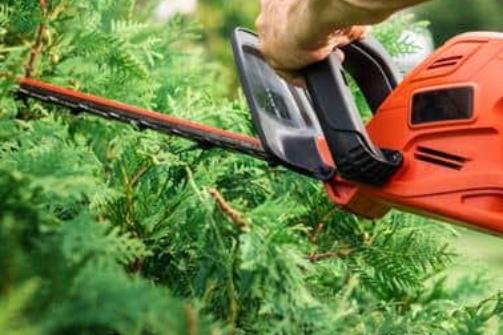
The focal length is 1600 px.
The electric hedge trimmer at column 462, row 157 is at a depth of 4.5 feet.
From the viewpoint of this photo, the hedge trimmer blade at column 144, row 118 is 4.3 feet away.
Measured in 3D, the distance from the hedge trimmer blade at column 144, row 118 to the electric hedge trimmer at column 462, row 157 is 0.9 feet.
The spot at column 204, row 169 sits 4.3 feet from the camera.
The camera's distance to the spot at column 167, row 247 comes out to 4.1 feet.
Taking depth into account, the spot at column 143, row 173 and the spot at column 204, row 169 are 0.2 feet apart.
